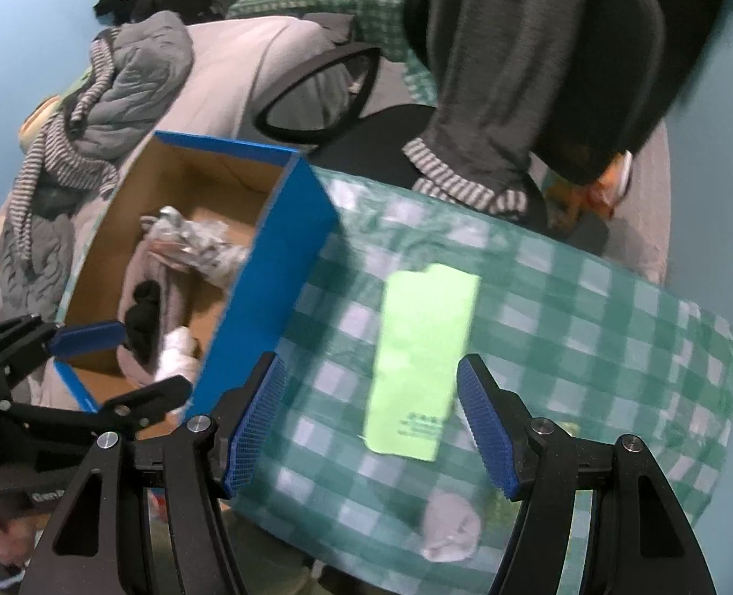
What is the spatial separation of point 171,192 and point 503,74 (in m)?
0.51

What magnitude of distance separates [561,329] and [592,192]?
2.010 feet

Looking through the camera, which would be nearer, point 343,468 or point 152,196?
point 343,468

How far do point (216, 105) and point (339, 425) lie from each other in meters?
0.95

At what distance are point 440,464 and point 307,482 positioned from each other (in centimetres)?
12.7

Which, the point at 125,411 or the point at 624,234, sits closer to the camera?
the point at 125,411

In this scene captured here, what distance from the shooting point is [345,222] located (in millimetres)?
335

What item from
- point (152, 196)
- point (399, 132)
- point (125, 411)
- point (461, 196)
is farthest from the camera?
point (399, 132)

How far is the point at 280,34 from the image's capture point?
33.08 inches

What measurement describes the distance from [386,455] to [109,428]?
23.4 centimetres

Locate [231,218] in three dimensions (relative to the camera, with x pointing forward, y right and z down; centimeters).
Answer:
(36.4, -16.2, -9.3)

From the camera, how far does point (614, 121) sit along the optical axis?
28.2cm

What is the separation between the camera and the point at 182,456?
6.5 centimetres

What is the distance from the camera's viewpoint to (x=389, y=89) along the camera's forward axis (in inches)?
48.89

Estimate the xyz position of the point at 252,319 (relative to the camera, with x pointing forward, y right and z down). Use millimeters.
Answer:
(255, -92, 18)

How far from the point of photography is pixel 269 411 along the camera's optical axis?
0.332 ft

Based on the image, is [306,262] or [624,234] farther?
[624,234]

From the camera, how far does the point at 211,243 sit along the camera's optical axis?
0.977 ft

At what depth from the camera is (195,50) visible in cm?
92.8

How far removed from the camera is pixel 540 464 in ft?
0.21

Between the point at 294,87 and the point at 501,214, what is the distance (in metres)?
0.44

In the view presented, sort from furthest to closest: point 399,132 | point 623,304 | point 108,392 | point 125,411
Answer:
point 399,132 → point 108,392 → point 623,304 → point 125,411

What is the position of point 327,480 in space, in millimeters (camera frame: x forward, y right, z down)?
(280, -37, 175)
